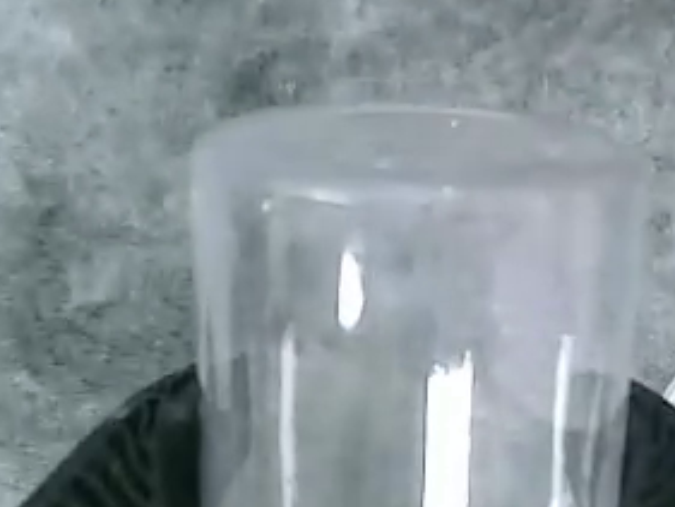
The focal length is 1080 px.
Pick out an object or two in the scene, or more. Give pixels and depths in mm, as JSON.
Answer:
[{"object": "bottle", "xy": [414, 371], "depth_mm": 125}]

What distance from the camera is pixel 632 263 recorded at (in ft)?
0.602

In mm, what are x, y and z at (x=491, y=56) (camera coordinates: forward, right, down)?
(174, 25, -32)

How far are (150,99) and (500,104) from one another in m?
0.060

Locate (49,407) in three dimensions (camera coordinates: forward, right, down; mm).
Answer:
(214, -55, 29)

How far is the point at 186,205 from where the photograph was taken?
0.635 feet

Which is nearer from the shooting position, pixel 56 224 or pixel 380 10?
pixel 380 10

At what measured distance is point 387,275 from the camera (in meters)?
0.125

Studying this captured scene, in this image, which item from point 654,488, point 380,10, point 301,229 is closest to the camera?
point 654,488

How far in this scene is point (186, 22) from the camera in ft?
0.595

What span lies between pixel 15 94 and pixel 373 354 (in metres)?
0.097

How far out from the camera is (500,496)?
127 mm

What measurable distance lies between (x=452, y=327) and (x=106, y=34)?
91mm

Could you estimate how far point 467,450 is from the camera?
126mm

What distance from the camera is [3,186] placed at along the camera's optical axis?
7.81 inches

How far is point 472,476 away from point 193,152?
8.7cm

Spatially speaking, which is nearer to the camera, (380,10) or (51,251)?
(380,10)

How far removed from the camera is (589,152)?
0.581ft
